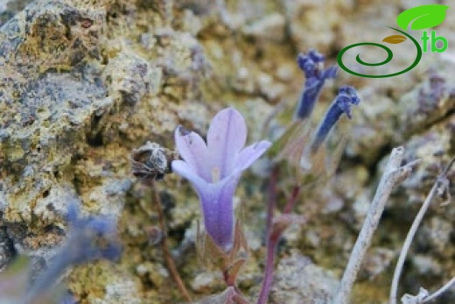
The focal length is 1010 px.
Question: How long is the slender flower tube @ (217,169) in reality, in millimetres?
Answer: That's around 21 mm.

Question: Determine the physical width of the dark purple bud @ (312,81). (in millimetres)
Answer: Around 5 mm across.

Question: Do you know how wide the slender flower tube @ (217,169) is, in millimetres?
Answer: Just about 14 mm.

